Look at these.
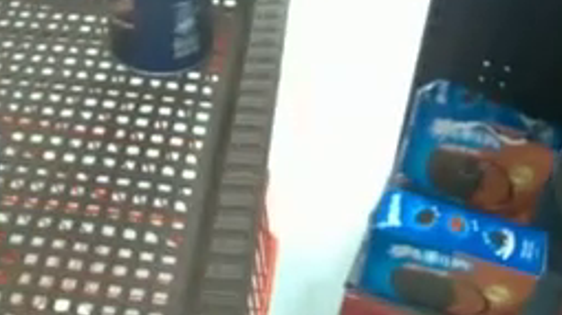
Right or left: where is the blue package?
right
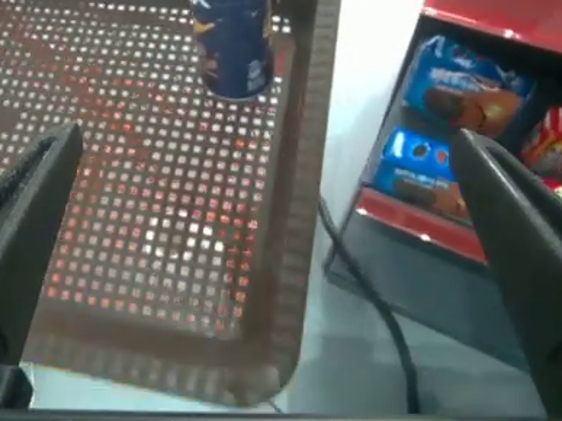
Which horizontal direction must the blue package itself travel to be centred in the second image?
left
